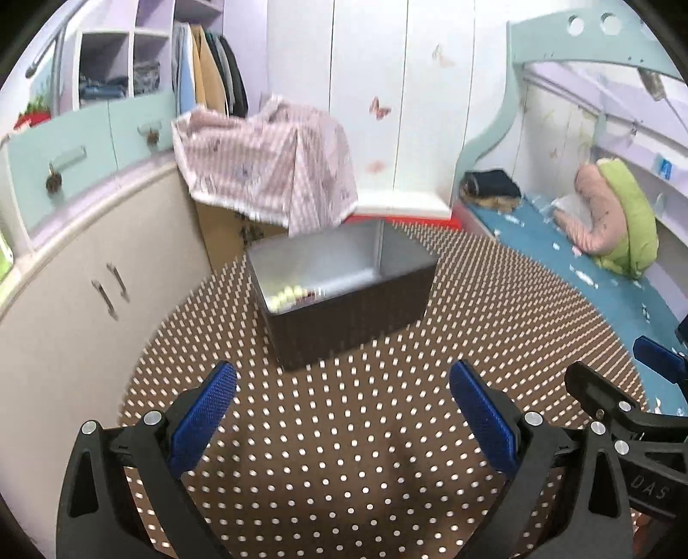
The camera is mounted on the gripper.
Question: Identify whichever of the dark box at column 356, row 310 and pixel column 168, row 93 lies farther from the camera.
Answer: pixel column 168, row 93

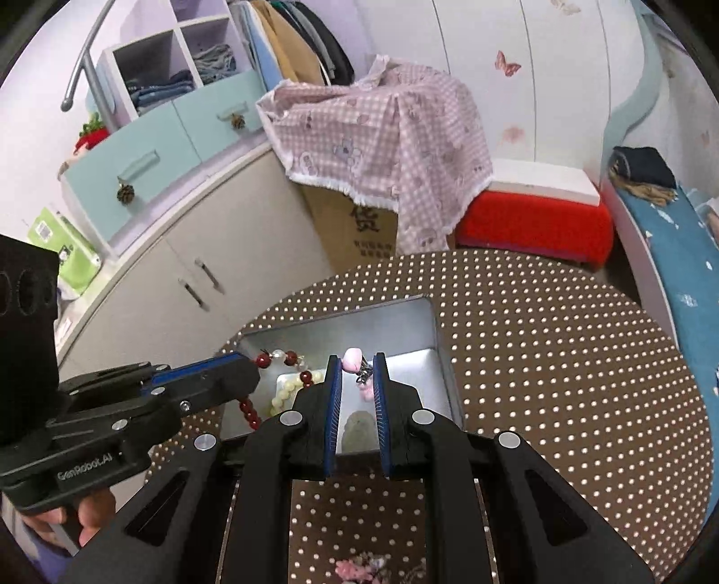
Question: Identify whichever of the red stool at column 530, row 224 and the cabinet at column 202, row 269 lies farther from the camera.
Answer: the red stool

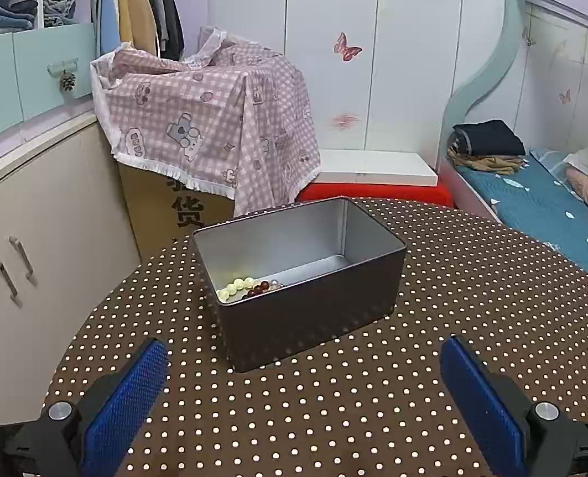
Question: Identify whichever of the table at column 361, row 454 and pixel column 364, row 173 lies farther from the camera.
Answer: pixel column 364, row 173

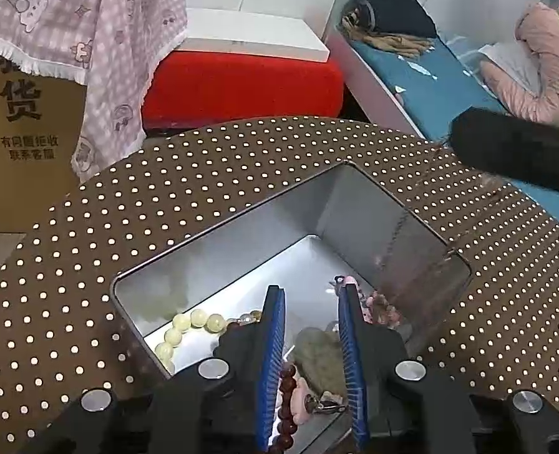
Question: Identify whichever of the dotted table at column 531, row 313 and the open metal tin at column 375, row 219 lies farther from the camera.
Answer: the dotted table

